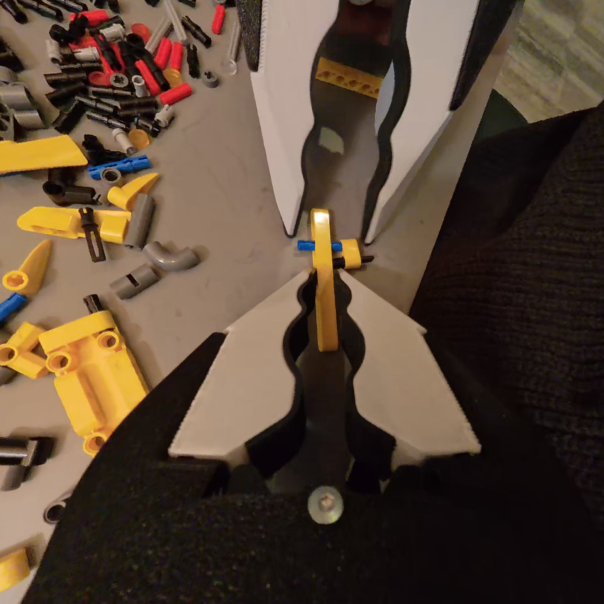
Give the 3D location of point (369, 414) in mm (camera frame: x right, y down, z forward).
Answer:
(16, 25, 70)

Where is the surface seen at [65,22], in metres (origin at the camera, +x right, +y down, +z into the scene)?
(-0.108, -0.130, 0.157)

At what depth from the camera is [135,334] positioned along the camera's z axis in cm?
13.5

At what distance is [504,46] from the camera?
0.224m

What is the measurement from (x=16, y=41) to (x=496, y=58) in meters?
0.285

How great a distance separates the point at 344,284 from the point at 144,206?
0.301ft

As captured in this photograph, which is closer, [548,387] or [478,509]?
[478,509]

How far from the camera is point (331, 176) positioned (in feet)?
0.560

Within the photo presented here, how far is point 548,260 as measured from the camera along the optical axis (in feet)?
0.424

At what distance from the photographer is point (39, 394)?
124 mm

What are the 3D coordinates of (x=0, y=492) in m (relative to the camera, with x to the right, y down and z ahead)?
(-0.101, 0.064, 0.116)

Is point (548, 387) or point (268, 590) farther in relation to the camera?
point (548, 387)

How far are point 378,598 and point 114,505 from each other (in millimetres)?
46

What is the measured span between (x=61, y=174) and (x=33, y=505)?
4.88 inches

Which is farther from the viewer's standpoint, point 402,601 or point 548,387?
point 548,387

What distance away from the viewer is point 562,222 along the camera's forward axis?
0.134 meters

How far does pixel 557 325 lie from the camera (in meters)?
0.118

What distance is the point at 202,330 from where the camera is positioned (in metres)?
0.140

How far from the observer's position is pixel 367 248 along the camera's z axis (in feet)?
0.542

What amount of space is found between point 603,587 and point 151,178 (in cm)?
18.0

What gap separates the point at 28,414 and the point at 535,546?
154 millimetres
